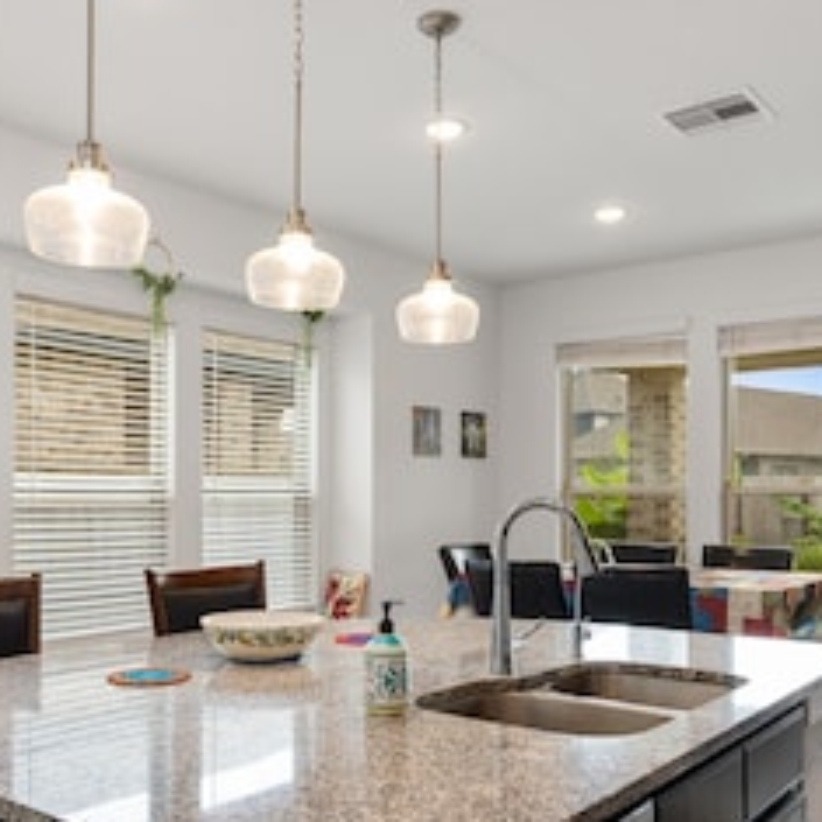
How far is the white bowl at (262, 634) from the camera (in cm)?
230.9
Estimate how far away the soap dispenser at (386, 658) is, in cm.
175.0
